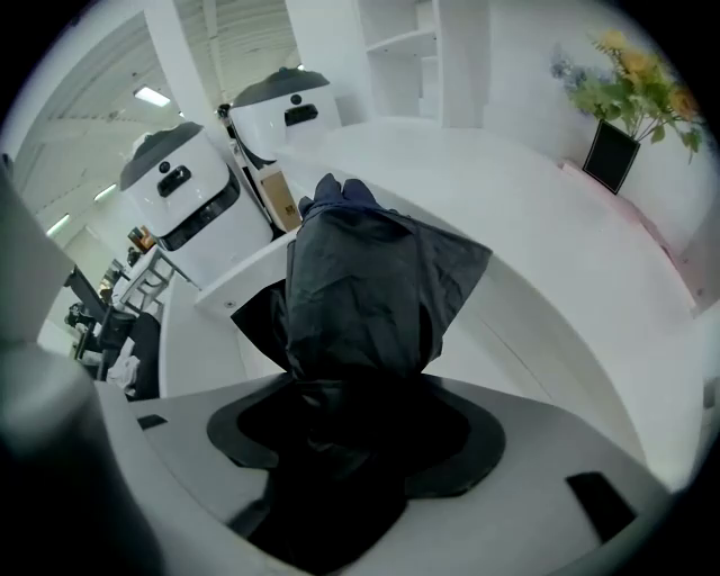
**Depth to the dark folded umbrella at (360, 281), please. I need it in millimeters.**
The dark folded umbrella at (360, 281) sits about 93 millimeters away.

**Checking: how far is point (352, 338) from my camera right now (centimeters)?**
Around 8.8 centimeters.

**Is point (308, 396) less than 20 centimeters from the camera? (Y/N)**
Y

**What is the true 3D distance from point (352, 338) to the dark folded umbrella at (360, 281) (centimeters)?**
3.1 centimeters or so.

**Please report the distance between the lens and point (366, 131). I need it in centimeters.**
Depth: 31.8 centimeters.

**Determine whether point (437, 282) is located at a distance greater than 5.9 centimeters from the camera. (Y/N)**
Y

